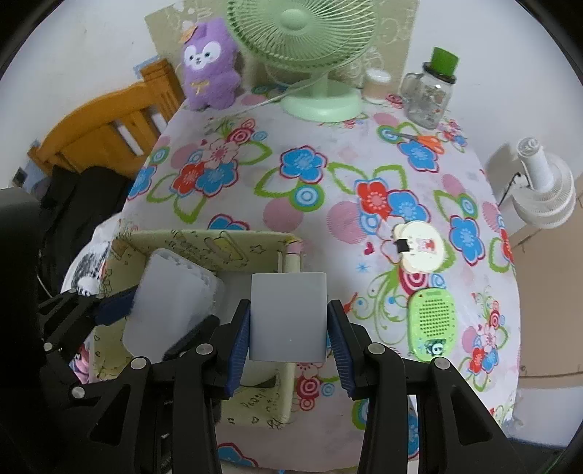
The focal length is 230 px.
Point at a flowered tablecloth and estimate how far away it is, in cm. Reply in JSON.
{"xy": [309, 171], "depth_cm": 32.2}
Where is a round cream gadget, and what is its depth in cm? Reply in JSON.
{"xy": [419, 247], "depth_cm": 25.7}
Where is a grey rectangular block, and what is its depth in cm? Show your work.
Position in the image: (287, 315)
Edge pixels: (287, 362), (289, 272)
Size in pixels = √((289 - 287)² + (362 - 272)²) = 90 px
True size ≈ 4.4 cm
Depth = focal length × true size / size in pixels = 230 × 4.4 / 90 = 11.2 cm
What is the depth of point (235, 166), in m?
0.335
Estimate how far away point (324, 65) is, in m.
0.249
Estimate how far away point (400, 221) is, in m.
0.282
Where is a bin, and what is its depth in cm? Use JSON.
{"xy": [203, 242], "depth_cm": 19.0}
